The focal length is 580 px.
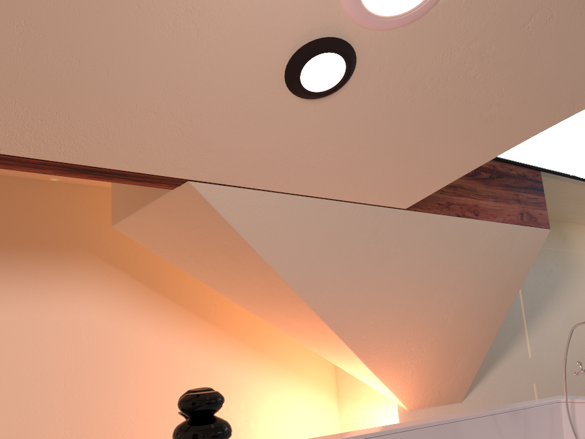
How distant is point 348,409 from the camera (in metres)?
3.74

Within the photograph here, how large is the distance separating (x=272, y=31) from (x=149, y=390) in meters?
2.16

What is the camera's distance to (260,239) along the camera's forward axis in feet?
7.52

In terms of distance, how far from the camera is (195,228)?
7.64ft

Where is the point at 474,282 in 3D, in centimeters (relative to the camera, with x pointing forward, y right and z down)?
(318, 101, 35)

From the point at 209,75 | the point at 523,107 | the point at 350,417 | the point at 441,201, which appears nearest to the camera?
the point at 209,75

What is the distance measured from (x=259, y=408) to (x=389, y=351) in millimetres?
946

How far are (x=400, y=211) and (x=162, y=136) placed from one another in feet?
4.01

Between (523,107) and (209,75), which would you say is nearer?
(209,75)

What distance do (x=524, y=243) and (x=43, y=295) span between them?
8.55ft

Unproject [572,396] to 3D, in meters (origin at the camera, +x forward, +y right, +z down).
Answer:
(2.75, 1.36, 0.86)

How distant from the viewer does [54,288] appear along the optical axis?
9.67 ft

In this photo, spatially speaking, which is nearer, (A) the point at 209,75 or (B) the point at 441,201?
(A) the point at 209,75

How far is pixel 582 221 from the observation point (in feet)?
16.6

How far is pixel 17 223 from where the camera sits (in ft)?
9.61

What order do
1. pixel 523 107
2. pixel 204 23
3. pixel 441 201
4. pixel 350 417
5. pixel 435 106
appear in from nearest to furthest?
1. pixel 204 23
2. pixel 435 106
3. pixel 523 107
4. pixel 441 201
5. pixel 350 417

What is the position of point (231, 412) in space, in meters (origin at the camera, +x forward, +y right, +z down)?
(3.37, -0.36, 1.14)

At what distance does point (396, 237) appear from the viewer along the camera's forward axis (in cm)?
270

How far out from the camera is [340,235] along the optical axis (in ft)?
8.22

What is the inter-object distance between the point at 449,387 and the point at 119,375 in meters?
1.99

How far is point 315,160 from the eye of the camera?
218cm

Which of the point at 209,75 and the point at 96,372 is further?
the point at 96,372

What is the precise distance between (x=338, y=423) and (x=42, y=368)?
194cm
